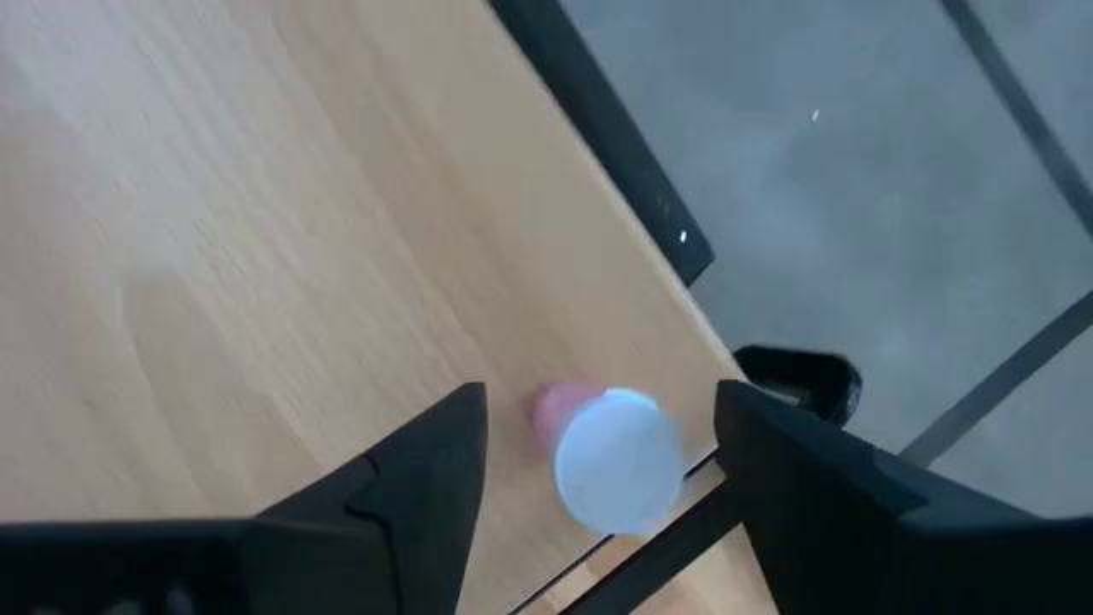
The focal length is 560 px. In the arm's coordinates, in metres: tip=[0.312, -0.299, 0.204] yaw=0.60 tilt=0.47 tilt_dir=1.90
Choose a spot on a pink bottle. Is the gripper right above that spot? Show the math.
Pink bottle: pixel (602, 448)
Where the gripper would land: (611, 403)
Gap right in the picture ≈ -0.003 m
Gap up in the picture ≈ -0.009 m
Picture right, in the arm's axes = (cos(yaw), sin(yaw)) = (cos(0.60), sin(0.60)) = (0.825, 0.565)
Picture up, in the arm's axes = (-sin(yaw), cos(yaw)) = (-0.565, 0.825)
Move = gap right × picture right + gap up × picture up = -0.003 × (0.825, 0.565) + (-0.009) × (-0.565, 0.825) = (0.003, -0.009) m
Target = tip + move = (0.312, -0.299) + (0.003, -0.009) = (0.315, -0.308) m
Length of the move = √(0.003² + (-0.009)²) = 0.009 m
Lined up (within 0.02 m)? 0.009 < 0.02, so yes
